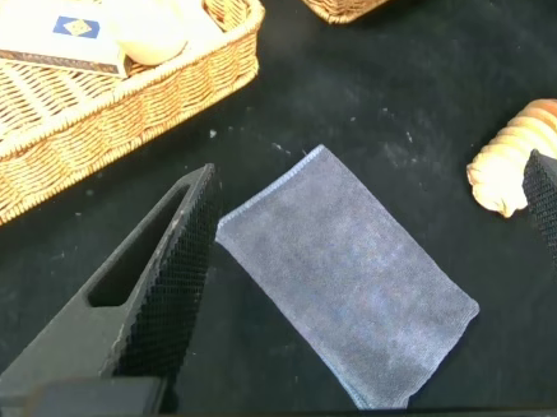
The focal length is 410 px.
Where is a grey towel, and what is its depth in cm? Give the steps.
Pixel: (347, 277)
Opposite edges: (261, 191), (434, 372)
Size in pixels = √((434 − 261)² + (372 − 191)²) = 250 px
Physical size ≈ 17.9 cm
Distance from the camera = focal length × physical size ÷ size in pixels = 410 × 17.9 ÷ 250 = 29.4 cm
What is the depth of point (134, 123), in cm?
29.9
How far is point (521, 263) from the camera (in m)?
0.344
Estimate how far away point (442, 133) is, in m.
0.394
